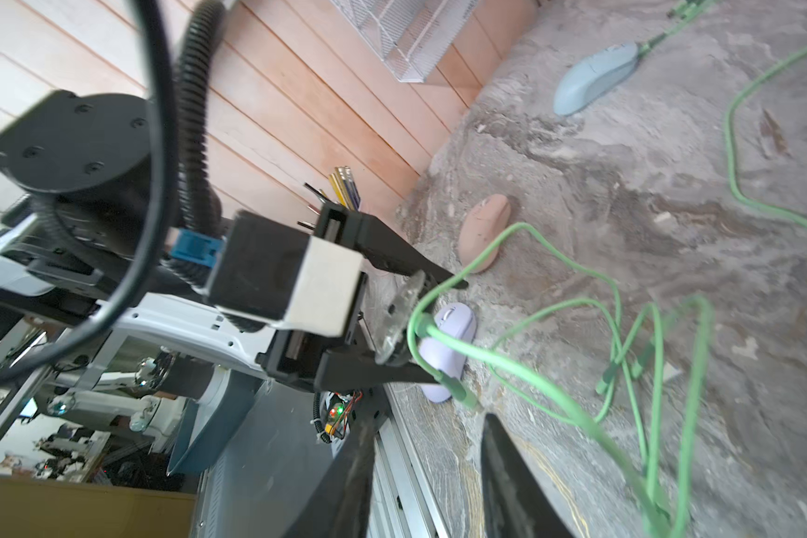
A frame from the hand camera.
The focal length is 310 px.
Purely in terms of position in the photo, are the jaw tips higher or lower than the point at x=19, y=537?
The jaw tips are higher in the photo.
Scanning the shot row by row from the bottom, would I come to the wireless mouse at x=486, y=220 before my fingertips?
No.
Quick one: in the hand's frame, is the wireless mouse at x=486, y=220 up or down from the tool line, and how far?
It's 2.3 in down in the gripper's frame.
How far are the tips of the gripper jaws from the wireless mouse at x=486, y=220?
13.2 in away.
